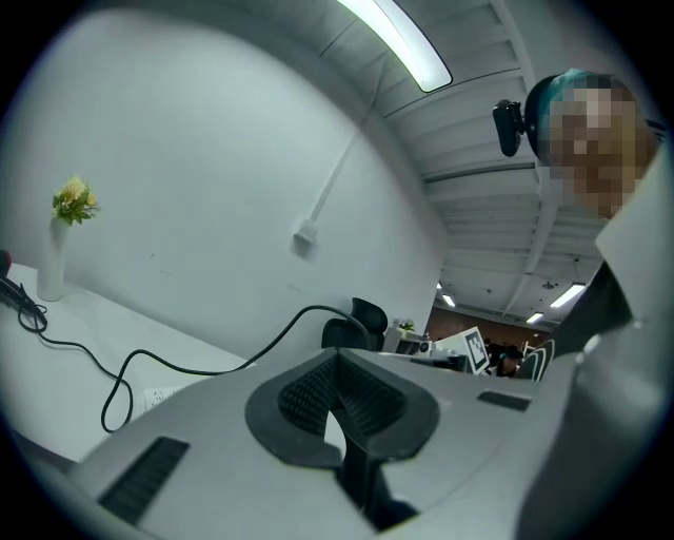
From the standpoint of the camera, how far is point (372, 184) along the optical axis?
3.284 ft

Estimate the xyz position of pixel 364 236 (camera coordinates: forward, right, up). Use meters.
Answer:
(0.995, 0.164, 0.210)

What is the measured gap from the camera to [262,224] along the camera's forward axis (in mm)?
619

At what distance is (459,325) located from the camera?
4.28 m

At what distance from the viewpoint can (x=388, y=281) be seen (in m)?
1.20

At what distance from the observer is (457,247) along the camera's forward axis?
2324mm

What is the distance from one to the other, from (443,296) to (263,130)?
502.9 centimetres

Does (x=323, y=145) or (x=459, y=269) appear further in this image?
(x=459, y=269)

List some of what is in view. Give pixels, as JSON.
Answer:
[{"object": "strip", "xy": [158, 397]}]

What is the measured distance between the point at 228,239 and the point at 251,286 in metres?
0.21

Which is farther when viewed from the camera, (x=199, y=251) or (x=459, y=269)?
(x=459, y=269)

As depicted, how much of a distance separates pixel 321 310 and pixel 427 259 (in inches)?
54.79

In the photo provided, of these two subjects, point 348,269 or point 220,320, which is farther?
point 348,269

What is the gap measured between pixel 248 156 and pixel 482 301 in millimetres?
5727

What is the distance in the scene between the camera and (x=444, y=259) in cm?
286.3

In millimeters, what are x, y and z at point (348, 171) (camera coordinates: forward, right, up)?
(864, 53, 591)

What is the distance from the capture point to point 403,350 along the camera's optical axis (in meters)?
1.28

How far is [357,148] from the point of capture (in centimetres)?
89.1
